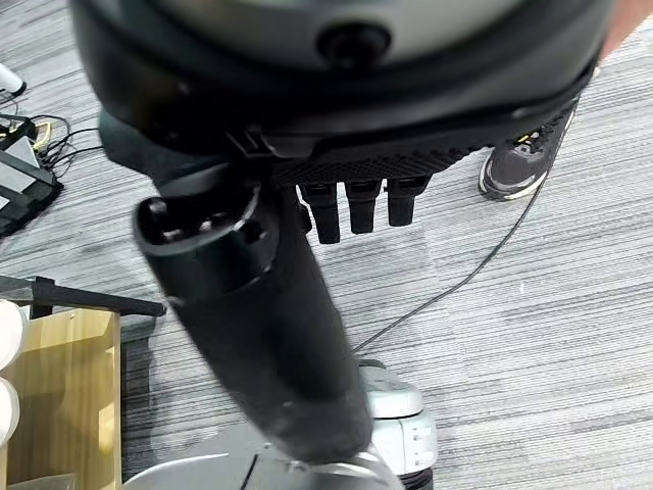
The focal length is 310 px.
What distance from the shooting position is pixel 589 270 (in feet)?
1.687

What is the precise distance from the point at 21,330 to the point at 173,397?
299 mm

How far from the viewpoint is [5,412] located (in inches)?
13.50

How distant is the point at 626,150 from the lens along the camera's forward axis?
54.5cm

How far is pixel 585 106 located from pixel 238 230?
77.0 centimetres

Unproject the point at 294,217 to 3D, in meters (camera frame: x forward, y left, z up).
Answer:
(0.083, 0.008, 0.010)

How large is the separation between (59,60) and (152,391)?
99.4 centimetres

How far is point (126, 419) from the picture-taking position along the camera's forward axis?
60.4 centimetres

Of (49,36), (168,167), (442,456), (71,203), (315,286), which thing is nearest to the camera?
(168,167)

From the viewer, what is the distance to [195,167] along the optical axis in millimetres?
66

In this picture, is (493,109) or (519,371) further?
(519,371)

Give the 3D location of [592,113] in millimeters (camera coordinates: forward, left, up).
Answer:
(572, -497, 263)

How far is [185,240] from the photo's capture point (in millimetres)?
69

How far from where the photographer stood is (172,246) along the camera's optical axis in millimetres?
69

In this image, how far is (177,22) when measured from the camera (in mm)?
42

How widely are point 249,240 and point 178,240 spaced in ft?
0.052

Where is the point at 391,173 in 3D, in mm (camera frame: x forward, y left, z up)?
(76, -16, 20)

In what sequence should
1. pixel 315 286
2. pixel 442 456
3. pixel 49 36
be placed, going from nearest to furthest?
pixel 315 286 < pixel 442 456 < pixel 49 36

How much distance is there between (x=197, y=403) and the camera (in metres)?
0.587

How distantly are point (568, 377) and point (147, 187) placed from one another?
91.1 cm

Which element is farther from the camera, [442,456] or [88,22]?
[442,456]

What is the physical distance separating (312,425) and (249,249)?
0.219 ft
